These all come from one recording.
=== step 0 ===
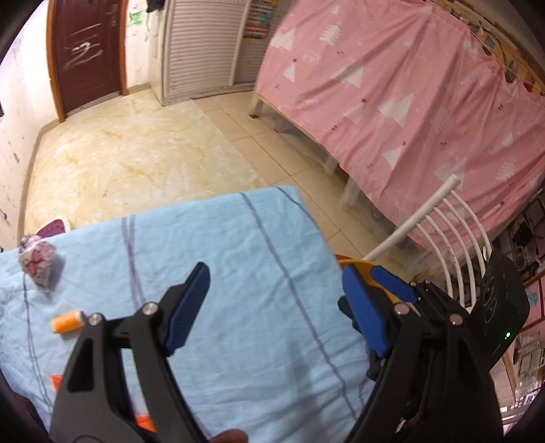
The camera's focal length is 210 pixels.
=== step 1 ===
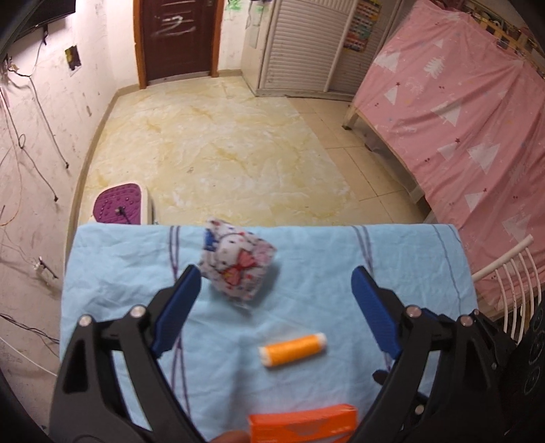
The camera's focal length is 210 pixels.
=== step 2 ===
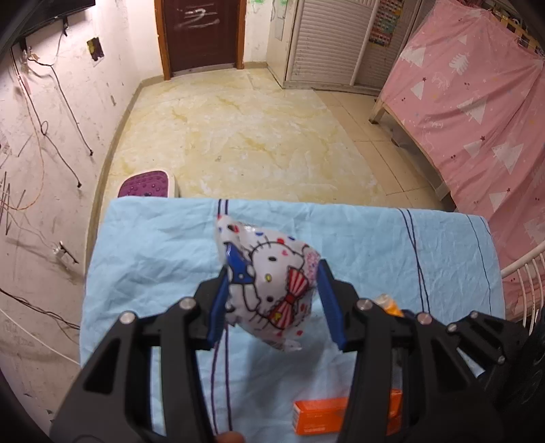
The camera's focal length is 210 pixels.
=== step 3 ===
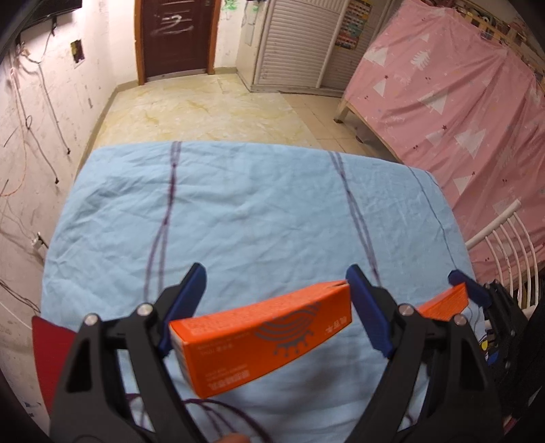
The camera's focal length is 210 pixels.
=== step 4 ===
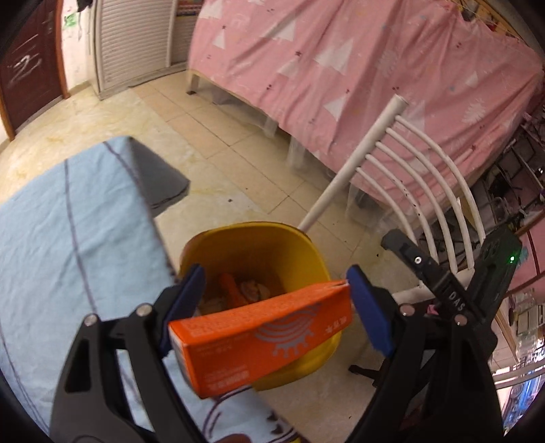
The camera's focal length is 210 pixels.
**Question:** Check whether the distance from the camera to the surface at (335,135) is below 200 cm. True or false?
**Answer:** true

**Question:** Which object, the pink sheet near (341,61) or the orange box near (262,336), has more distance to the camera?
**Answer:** The pink sheet is the farther one.

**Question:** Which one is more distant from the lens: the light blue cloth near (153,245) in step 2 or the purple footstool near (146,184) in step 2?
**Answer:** Farther: the purple footstool

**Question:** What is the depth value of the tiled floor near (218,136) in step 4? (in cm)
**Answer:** Depth: 130.1 cm.

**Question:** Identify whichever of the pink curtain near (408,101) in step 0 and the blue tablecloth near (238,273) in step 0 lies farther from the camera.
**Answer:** Farther: the pink curtain

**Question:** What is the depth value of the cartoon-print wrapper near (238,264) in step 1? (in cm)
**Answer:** It's 15.8 cm away.

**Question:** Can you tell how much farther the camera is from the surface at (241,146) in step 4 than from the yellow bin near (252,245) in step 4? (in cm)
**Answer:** Around 96.3 cm, I think.

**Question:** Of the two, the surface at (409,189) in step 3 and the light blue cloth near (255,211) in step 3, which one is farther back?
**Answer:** The surface at (409,189) in step 3 is deeper.

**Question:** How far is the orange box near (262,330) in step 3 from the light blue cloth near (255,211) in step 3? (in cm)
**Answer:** Roughly 14.2 cm in a straight line.

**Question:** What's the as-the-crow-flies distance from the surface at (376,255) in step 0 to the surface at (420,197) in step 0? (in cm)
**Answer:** I'd say 69.8 cm.

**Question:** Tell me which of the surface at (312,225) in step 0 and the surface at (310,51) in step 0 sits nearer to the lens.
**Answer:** The surface at (312,225) in step 0 is nearer the lens.

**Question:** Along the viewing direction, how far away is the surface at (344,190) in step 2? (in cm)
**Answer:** Close to 120.9 cm.

